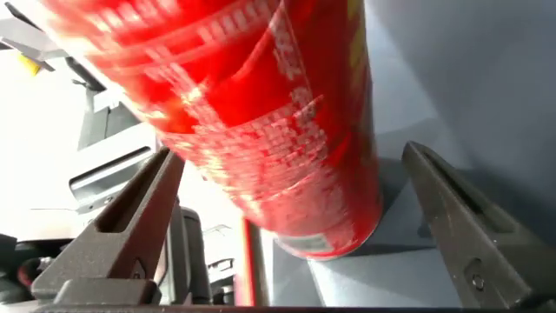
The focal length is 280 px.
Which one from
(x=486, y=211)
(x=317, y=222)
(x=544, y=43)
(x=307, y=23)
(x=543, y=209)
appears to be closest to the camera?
(x=307, y=23)

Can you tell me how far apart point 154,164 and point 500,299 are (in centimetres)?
10.9

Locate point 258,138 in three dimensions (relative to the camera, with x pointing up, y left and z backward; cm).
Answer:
(0.4, 0.5, -7.3)

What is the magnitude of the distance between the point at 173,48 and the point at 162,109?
0.69 inches

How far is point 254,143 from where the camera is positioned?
74mm

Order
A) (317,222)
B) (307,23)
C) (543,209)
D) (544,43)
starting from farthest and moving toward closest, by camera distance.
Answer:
(544,43) → (543,209) → (317,222) → (307,23)

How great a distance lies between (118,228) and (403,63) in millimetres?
208

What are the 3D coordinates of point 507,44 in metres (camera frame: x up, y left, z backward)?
(0.075, -0.156, -0.190)

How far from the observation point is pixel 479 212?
0.084m

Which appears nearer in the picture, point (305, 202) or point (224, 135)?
point (224, 135)

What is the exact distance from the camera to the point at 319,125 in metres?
0.077

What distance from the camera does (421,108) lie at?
0.185m

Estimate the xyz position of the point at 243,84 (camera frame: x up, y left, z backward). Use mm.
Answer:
(15, 7, -61)

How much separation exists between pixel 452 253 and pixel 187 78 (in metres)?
0.093

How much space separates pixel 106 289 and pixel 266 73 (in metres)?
0.058

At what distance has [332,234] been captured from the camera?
0.121 m

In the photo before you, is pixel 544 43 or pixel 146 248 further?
pixel 544 43

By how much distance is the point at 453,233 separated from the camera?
87mm

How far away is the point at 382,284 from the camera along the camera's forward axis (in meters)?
0.141

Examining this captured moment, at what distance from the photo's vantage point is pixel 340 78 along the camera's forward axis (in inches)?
2.79

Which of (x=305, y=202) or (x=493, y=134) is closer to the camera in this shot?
(x=305, y=202)

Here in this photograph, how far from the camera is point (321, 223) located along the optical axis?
0.111 m

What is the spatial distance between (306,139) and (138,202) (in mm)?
57
